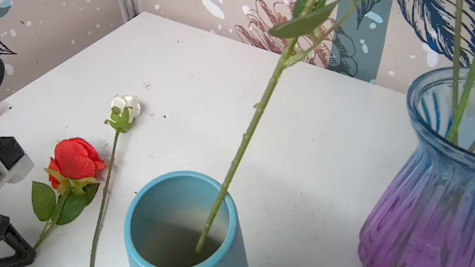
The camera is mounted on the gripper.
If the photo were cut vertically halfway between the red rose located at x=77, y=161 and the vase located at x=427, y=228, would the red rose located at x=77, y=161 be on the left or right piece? left
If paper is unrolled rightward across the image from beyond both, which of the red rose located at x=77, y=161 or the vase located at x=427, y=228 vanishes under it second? the vase
